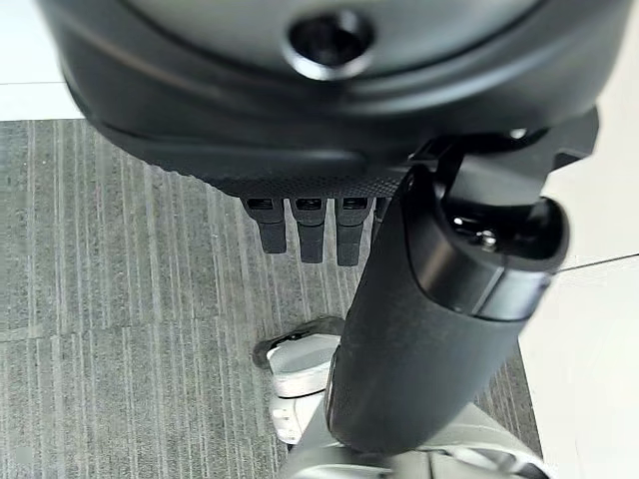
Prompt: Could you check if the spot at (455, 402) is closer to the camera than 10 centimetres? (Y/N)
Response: Y.

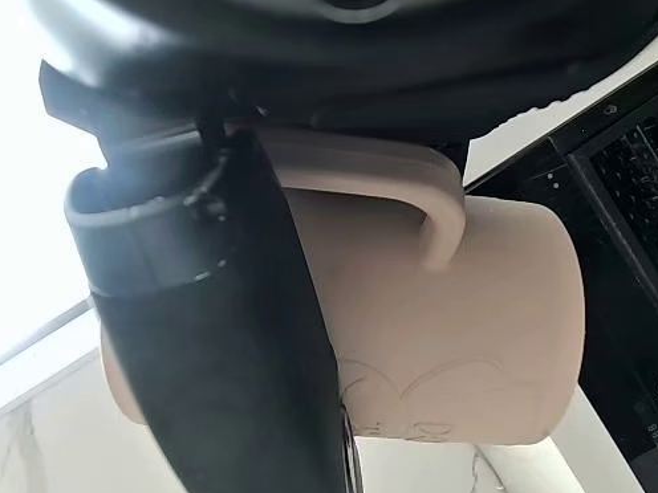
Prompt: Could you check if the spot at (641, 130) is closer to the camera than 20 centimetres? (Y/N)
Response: N.

